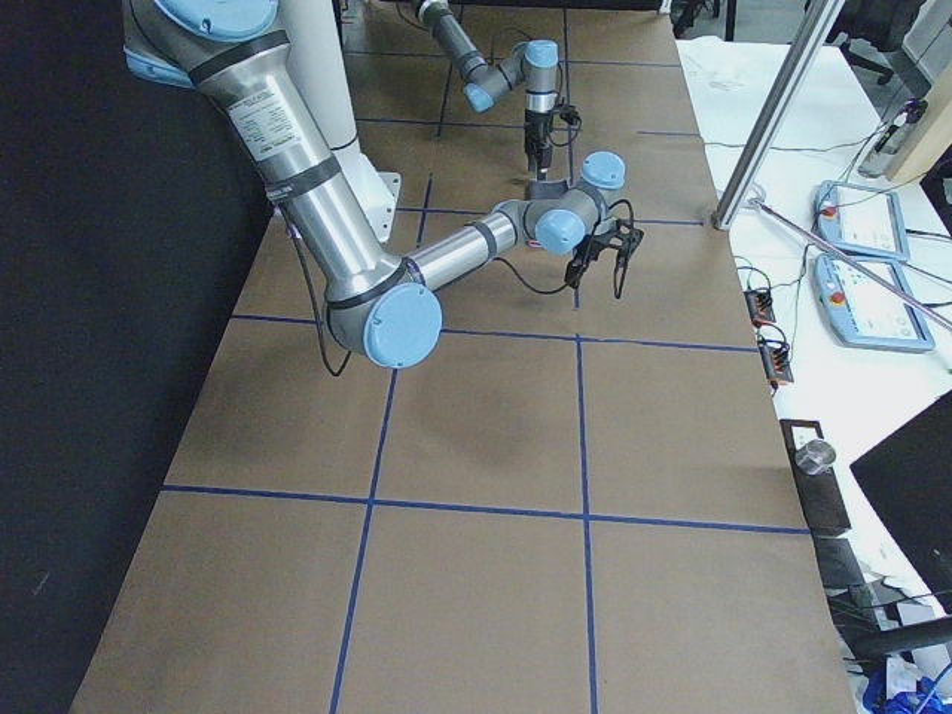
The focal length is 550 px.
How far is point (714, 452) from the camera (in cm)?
107.7
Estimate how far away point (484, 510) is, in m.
1.011
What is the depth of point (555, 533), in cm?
98.7
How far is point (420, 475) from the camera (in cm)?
105.4
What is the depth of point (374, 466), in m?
1.060
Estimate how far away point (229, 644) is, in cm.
88.8
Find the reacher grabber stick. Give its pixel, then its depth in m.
(756, 197), 1.655 m
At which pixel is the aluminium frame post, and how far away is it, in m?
(814, 29), 1.026 m
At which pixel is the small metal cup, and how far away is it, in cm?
(817, 457), 108.4 cm
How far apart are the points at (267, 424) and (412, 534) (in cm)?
38.0
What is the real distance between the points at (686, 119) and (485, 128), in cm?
63.5
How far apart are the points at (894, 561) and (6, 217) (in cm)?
155.8
